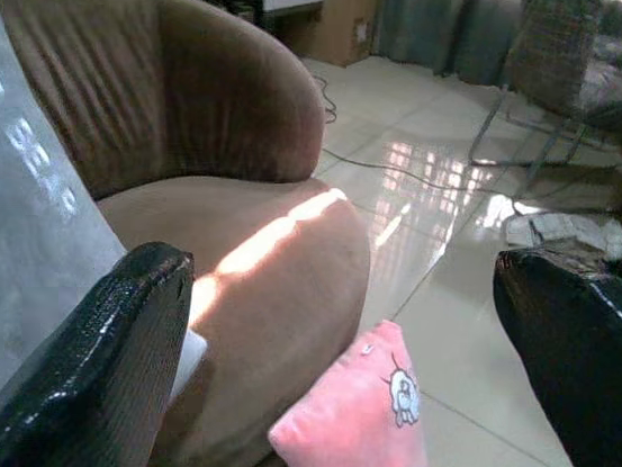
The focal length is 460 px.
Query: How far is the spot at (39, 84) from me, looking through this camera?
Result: About 71.8 cm.
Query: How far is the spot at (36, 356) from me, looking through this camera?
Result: About 6.2 cm.
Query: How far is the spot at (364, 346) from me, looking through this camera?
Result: About 65.9 cm.
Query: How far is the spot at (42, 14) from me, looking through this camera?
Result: About 72.8 cm.
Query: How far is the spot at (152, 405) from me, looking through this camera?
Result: About 7.9 cm.
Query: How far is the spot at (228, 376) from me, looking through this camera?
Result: About 54.9 cm.
